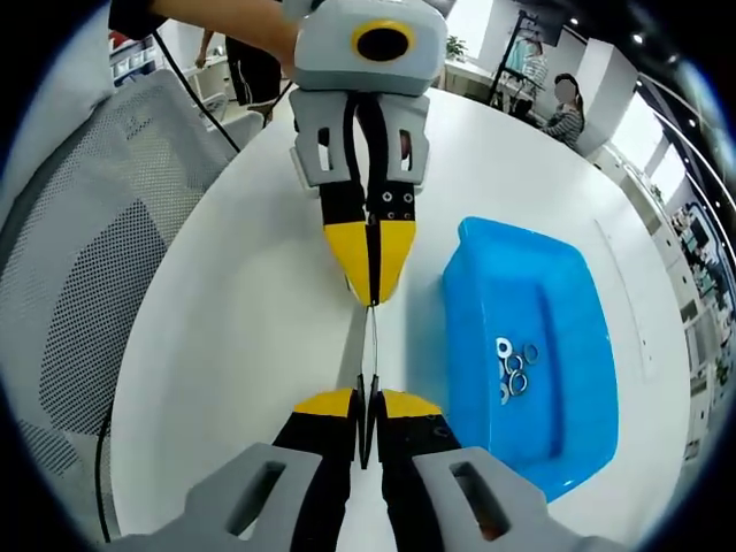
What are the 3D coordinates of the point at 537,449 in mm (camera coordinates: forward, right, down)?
(109, 120, 120)

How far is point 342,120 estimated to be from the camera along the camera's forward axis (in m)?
0.110

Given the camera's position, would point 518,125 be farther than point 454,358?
Yes

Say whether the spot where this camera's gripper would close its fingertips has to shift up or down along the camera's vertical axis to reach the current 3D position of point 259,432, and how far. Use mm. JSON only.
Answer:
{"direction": "down", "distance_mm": 24}

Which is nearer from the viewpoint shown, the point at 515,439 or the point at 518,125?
the point at 515,439

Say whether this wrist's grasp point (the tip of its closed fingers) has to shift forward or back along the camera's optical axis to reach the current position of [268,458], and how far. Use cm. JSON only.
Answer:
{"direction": "back", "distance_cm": 7.6}

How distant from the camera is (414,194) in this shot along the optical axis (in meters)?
0.133

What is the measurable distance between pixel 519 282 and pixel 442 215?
0.299 feet

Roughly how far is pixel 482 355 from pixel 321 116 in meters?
0.148

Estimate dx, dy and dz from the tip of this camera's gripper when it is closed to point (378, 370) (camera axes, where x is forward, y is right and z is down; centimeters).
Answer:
(1.0, 0.2, -0.9)

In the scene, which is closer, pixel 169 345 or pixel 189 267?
pixel 169 345

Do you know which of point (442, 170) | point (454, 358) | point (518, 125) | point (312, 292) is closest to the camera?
point (454, 358)

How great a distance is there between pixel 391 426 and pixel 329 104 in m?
0.154

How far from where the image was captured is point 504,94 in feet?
4.546

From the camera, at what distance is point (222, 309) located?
141 millimetres

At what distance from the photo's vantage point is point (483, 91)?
1705 millimetres

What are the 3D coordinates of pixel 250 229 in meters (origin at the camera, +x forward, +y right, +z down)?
(0.177, -0.096, -0.042)

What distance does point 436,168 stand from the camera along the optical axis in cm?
25.3

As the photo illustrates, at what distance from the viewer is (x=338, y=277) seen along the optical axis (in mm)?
164

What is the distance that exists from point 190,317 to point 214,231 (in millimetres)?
78

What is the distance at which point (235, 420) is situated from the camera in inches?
4.24

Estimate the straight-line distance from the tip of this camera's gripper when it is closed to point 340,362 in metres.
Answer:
0.027

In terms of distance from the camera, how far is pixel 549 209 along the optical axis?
0.256 meters

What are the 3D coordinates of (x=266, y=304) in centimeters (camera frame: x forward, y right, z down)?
(14.7, -6.7, 1.5)

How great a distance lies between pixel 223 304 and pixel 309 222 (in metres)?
0.092

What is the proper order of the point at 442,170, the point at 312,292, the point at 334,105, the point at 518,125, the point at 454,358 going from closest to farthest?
1. the point at 334,105
2. the point at 454,358
3. the point at 312,292
4. the point at 442,170
5. the point at 518,125

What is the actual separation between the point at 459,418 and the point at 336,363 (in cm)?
7.8
